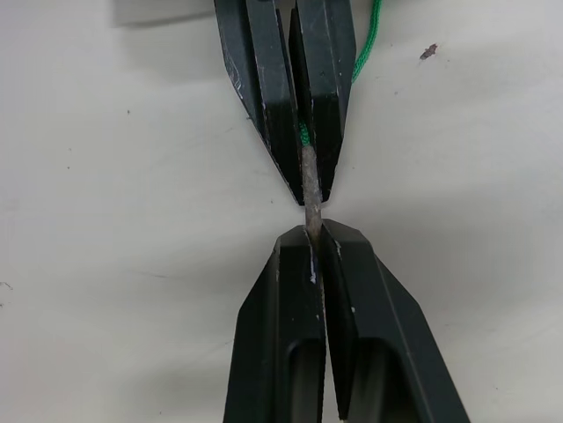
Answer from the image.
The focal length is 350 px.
Of point (145, 63) and point (304, 278), the one farther from the camera is point (145, 63).
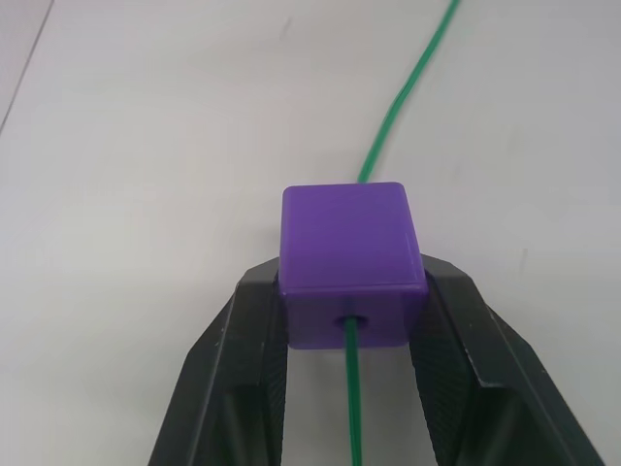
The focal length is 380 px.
Of point (9, 127) and point (433, 341), the one farther from the camera is point (9, 127).
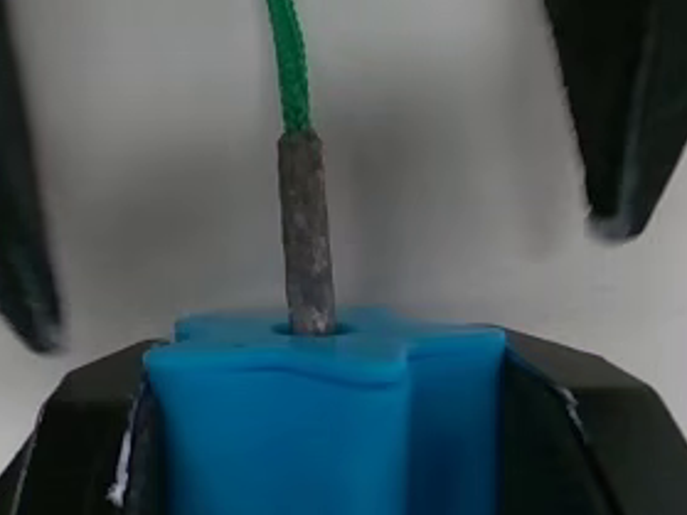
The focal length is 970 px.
Of the blue block at (309, 481) and point (624, 299), the one farther from the camera is point (624, 299).
